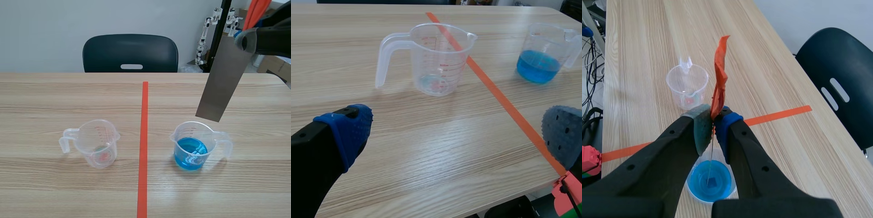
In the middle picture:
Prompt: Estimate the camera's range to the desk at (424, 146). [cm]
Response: 26.9 centimetres.

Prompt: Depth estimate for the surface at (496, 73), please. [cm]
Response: 42.4 centimetres.

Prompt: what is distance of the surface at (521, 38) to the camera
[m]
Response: 0.570 metres.

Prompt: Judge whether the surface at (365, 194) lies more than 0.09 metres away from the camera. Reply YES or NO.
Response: YES.

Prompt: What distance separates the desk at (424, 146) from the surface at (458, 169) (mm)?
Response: 52 millimetres.

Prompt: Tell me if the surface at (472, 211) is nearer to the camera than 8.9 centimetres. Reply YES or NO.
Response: NO.

